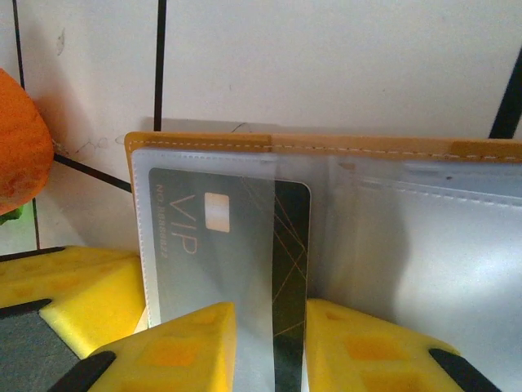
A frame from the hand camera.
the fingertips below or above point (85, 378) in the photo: above
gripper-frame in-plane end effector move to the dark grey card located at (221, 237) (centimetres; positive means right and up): -1.4, 2.0
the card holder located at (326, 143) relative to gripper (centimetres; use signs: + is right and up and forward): 1.4, 4.9, 0.9
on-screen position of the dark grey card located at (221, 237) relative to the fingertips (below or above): above
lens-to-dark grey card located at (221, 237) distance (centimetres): 9.6
